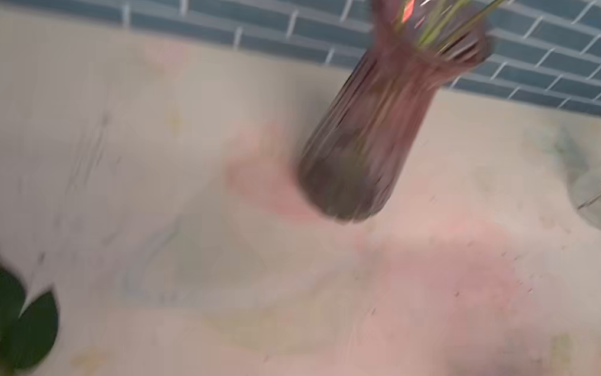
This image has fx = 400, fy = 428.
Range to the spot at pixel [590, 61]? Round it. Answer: 0.59m
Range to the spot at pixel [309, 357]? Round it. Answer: 0.35m
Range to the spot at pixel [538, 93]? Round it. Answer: 0.65m
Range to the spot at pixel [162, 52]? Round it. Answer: 0.48m
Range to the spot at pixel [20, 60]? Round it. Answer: 0.44m
